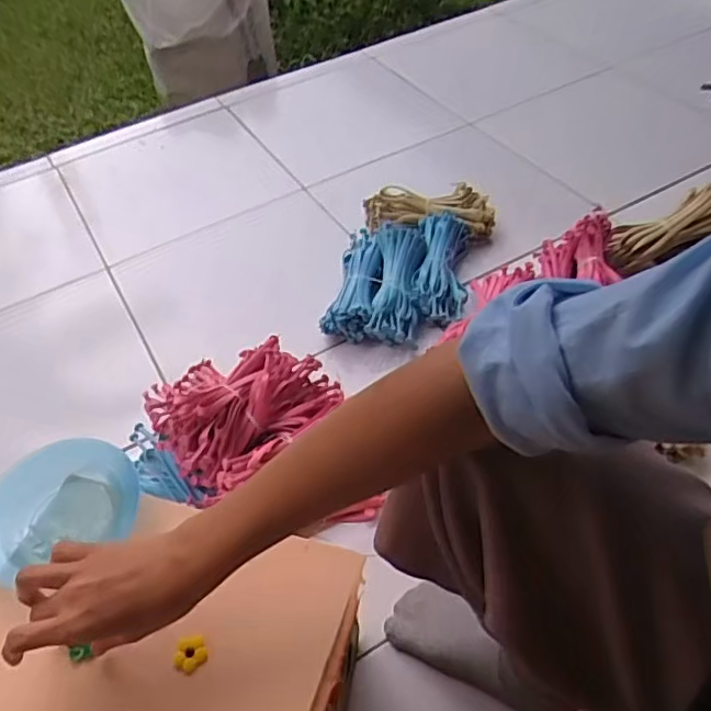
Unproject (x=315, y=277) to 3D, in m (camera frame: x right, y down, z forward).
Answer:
(-0.074, -0.144, 1.186)

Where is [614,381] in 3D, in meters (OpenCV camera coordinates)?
(0.111, 0.011, 0.275)

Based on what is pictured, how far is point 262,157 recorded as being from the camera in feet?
4.68

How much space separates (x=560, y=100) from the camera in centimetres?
129.7

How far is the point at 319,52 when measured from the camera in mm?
1945

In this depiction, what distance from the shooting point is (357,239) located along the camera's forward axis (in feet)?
3.31

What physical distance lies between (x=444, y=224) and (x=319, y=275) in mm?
288

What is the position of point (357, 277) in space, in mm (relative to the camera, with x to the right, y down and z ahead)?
(2, -115, 948)

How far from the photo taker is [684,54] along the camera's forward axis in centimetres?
136.2

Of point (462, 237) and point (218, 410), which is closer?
point (218, 410)

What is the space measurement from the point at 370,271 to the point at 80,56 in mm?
1694

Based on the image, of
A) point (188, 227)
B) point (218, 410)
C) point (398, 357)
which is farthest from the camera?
point (188, 227)

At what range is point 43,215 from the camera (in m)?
1.43

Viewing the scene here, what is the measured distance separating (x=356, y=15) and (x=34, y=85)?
3.376ft

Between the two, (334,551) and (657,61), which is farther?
(657,61)

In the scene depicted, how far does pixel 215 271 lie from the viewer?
1162mm

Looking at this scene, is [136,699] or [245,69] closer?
[136,699]

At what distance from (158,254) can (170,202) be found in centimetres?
38.8

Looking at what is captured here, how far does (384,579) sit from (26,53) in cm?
221.9

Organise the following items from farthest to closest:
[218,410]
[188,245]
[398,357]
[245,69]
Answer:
[245,69] → [188,245] → [398,357] → [218,410]

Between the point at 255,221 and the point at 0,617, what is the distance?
0.77 metres

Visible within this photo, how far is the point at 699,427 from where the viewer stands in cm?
29.2

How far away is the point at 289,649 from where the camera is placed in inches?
18.31
